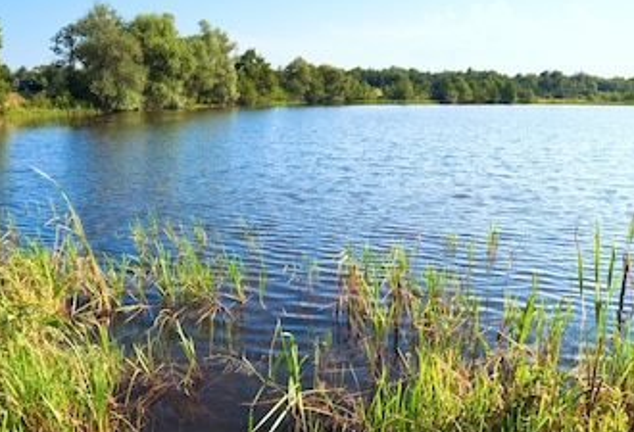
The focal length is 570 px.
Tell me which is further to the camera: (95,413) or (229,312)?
(229,312)

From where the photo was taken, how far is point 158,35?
6800cm

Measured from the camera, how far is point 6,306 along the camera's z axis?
186 inches

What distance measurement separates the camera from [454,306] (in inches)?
314

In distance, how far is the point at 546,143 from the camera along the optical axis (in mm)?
37592

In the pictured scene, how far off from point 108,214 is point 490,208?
1047 cm

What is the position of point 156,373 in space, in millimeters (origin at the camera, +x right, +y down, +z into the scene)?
(-1817, 1774, 6273)

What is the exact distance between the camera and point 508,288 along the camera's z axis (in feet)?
31.9

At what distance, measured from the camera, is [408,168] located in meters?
24.5

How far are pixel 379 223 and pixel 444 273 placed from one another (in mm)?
5003

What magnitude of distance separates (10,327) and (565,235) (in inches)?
468

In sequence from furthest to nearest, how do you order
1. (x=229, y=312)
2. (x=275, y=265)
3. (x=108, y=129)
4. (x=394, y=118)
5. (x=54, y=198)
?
(x=394, y=118) → (x=108, y=129) → (x=54, y=198) → (x=275, y=265) → (x=229, y=312)

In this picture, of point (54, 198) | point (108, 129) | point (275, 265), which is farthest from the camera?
point (108, 129)

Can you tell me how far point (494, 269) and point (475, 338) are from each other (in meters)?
4.40

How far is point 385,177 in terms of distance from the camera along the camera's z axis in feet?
71.3

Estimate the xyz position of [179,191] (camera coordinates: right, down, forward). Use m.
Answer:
(-4.57, -0.83, 18.44)

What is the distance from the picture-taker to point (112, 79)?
2380 inches

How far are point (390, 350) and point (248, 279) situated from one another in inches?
133

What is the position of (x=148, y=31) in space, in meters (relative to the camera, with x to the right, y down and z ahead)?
(-20.60, -22.50, 67.63)

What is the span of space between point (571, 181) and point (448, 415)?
18.9 metres

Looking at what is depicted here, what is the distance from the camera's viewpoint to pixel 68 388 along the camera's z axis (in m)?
4.53

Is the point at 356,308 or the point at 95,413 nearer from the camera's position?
the point at 95,413

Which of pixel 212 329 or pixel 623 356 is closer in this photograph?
pixel 623 356
